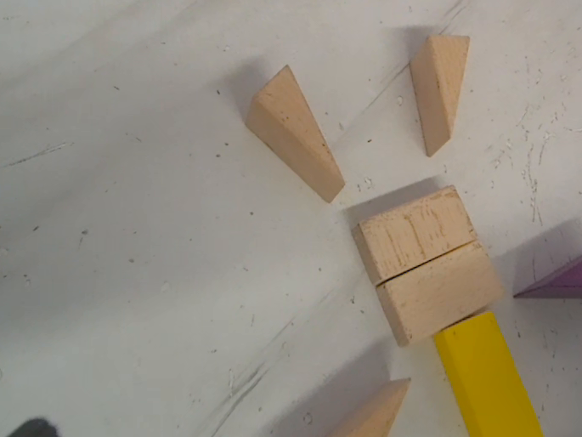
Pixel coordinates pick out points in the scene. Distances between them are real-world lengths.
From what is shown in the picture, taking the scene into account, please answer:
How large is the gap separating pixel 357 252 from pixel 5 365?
0.515 ft

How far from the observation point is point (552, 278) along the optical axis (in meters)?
0.30

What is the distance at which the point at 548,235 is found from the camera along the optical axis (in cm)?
31.9

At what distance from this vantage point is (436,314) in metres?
0.28

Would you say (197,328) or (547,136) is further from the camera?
(547,136)

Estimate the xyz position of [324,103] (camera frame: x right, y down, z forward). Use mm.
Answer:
(20, -61, 314)

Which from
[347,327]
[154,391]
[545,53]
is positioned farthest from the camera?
[545,53]

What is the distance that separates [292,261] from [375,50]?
0.13 metres

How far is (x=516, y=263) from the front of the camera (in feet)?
1.02

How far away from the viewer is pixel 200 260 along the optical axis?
27.8 centimetres

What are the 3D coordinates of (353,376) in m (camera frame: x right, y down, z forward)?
(0.031, 0.067, 0.278)

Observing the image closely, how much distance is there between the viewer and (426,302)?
0.28 m

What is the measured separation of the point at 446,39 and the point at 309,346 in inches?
6.67

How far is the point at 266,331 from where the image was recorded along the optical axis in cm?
27.6

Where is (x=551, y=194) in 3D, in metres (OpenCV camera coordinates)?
(0.156, -0.014, 0.327)

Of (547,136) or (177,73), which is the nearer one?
(177,73)

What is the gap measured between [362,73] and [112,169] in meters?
0.14

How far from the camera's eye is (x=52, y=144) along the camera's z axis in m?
0.28

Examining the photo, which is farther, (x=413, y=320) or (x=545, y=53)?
(x=545, y=53)

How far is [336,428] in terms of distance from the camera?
0.27m

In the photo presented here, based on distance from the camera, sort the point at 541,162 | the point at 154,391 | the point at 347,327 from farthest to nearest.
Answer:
the point at 541,162, the point at 347,327, the point at 154,391

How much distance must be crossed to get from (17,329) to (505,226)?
24.1 cm

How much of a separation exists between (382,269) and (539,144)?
0.14m
